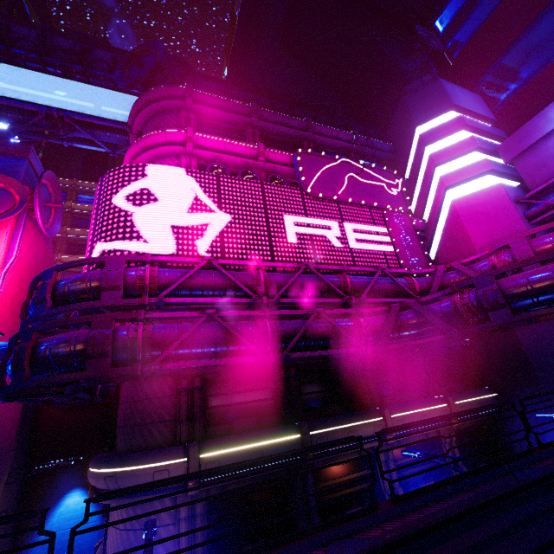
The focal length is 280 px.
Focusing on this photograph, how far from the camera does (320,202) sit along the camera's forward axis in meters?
19.3

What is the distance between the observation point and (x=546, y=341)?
1711 centimetres

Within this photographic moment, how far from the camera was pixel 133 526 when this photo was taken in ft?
35.9

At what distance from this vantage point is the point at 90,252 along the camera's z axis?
551 inches

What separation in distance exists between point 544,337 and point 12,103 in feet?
138

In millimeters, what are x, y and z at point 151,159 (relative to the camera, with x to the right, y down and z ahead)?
(-8495, -7966, 18812)

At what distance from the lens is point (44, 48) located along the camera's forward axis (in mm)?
25094

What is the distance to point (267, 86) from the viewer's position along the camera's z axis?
51531mm

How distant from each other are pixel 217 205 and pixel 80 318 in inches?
355

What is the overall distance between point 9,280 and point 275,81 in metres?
51.1

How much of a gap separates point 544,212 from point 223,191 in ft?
71.4

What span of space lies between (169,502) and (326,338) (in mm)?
9355

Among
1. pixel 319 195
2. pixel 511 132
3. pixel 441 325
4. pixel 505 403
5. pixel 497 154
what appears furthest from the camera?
pixel 511 132

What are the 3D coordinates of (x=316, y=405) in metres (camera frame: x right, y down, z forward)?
(2.16, 7.06, 15.22)

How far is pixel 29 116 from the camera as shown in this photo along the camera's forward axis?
23781 millimetres

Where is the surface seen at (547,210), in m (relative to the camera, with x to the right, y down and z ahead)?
(18.45, -4.52, 18.89)

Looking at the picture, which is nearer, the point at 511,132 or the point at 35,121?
the point at 35,121

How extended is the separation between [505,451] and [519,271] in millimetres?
12016

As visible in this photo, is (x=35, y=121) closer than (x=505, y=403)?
No

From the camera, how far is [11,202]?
64.1ft

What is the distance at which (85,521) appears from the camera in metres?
3.83

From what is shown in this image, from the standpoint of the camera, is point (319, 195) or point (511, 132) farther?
point (511, 132)

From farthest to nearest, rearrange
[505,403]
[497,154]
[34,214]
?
[497,154] → [34,214] → [505,403]
